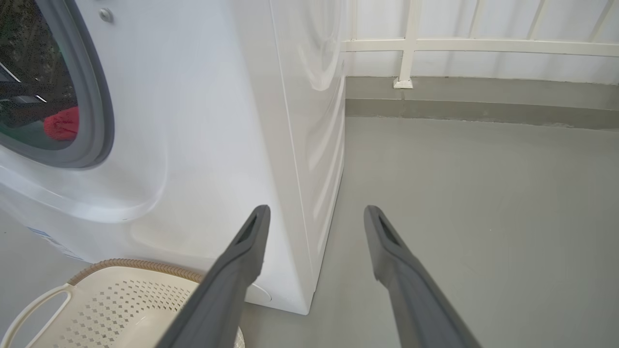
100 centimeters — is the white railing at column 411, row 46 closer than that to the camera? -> Yes.
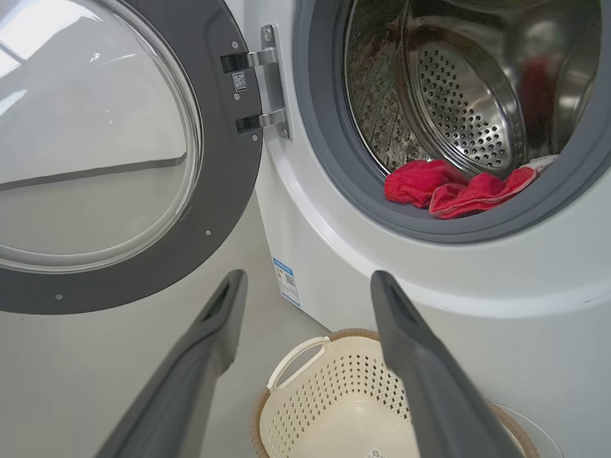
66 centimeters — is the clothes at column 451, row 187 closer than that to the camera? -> Yes.
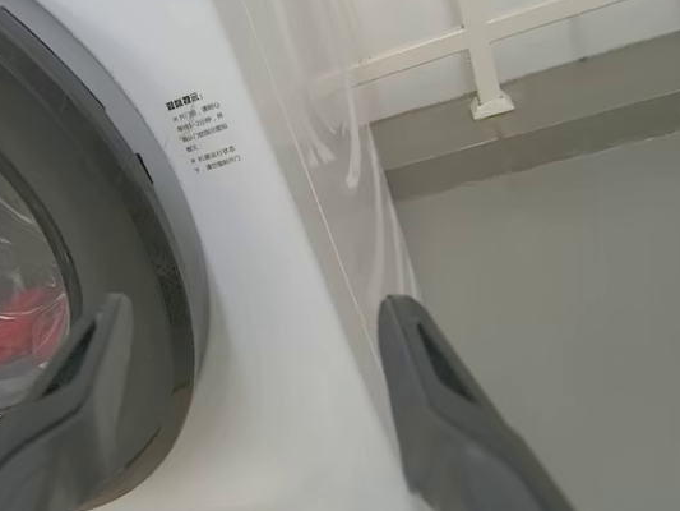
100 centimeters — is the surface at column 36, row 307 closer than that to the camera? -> Yes.
